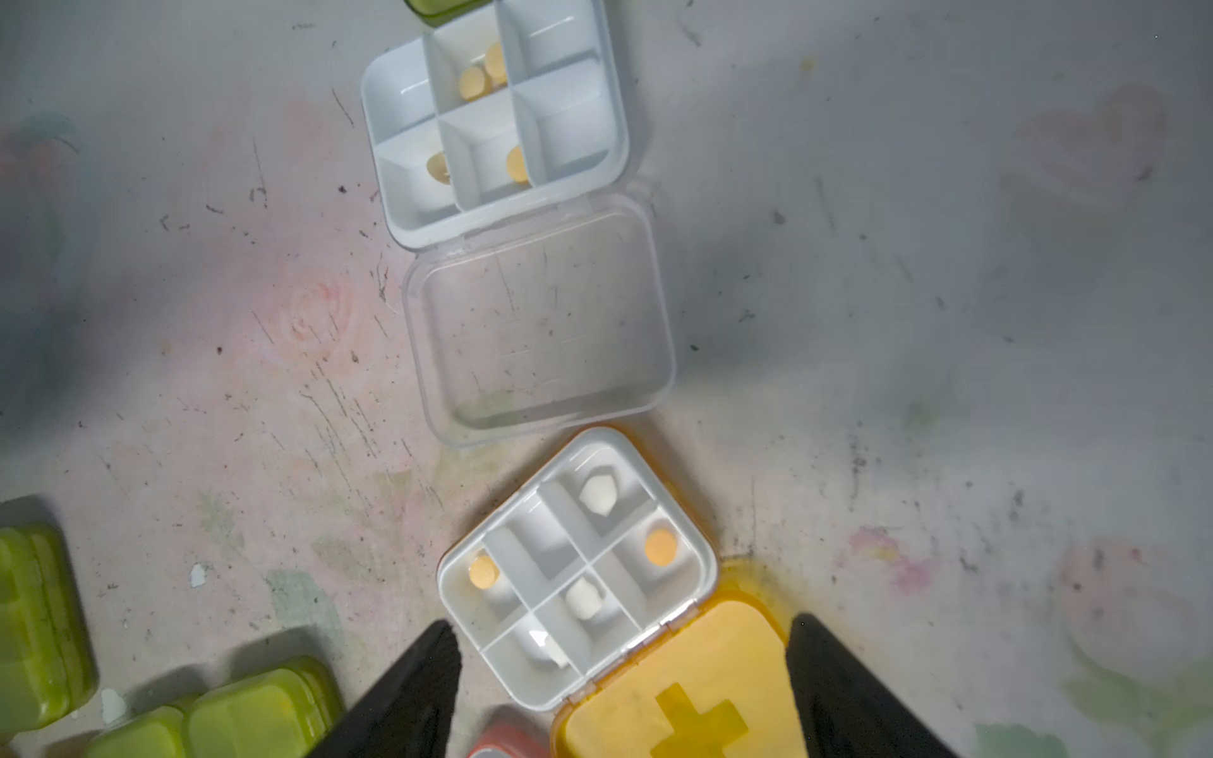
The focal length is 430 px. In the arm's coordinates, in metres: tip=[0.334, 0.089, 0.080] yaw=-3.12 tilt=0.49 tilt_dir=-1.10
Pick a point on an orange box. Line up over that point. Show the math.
Orange box: pixel (576, 566)
Going straight down, the gripper lands at: (649, 539)
Offset right in the picture ≈ -0.025 m
Offset up in the picture ≈ -0.008 m
Picture right, in the arm's axes = (cos(yaw), sin(yaw)) = (cos(-3.12), sin(-3.12)) = (-1.000, -0.022)
Picture up, in the arm's axes = (-sin(yaw), cos(yaw)) = (0.022, -1.000)
Move = offset right × picture right + offset up × picture up = -0.025 × (-1.000, -0.022) + (-0.008) × (0.022, -1.000) = (0.025, 0.009) m
New position = tip + move = (0.334, 0.089) + (0.025, 0.009) = (0.359, 0.098) m
Distance to move = √(0.025² + 0.009²) = 0.027 m
Already lined up (within 0.02 m)? 0.027 ≥ 0.02, so no
